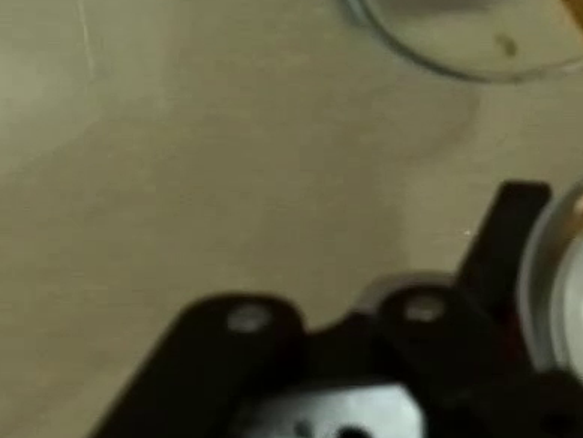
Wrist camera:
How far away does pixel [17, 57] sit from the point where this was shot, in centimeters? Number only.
35.5
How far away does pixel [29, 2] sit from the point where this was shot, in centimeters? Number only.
33.8
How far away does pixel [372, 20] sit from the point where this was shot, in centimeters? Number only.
15.4
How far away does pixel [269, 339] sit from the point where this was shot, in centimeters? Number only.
11.7
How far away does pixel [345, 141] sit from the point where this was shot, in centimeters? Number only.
42.4
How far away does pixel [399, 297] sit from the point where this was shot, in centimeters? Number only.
12.6
